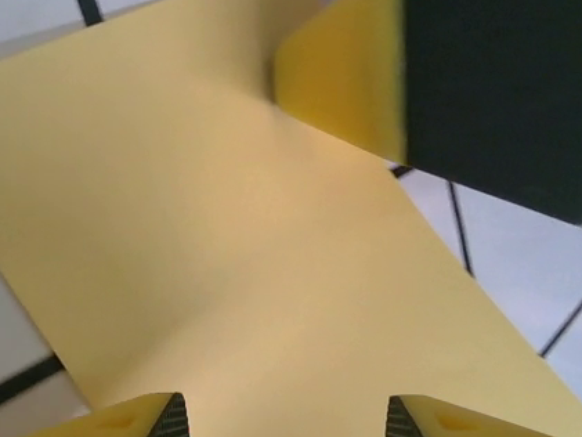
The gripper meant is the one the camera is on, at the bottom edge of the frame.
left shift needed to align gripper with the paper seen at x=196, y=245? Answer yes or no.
yes
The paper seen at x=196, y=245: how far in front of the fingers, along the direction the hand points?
about 3.2 centimeters
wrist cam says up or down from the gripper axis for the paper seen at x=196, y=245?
up
